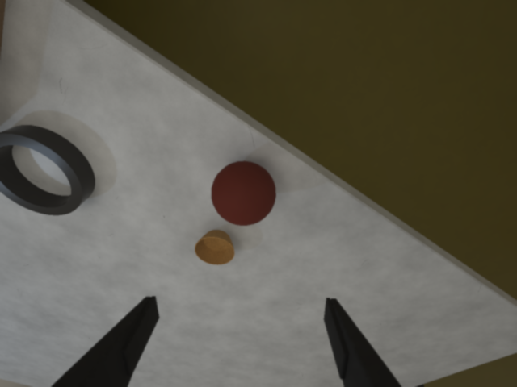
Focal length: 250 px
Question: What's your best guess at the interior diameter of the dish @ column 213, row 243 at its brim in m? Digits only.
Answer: 0.05

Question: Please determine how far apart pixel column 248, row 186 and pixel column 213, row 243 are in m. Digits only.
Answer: 0.14

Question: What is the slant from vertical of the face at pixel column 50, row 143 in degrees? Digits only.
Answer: 1

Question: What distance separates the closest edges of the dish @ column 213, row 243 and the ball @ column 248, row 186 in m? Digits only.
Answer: 0.05

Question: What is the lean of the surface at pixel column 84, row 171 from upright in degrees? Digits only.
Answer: 0

